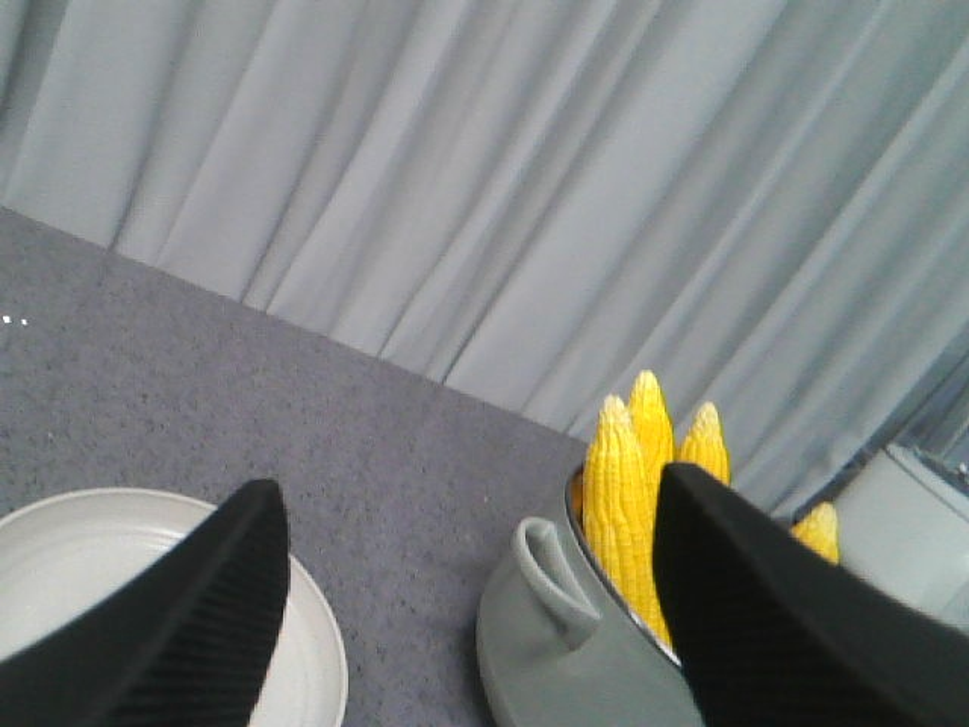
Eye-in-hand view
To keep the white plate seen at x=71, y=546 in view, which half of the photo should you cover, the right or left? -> Right
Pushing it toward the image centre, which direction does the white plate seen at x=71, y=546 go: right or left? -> Right
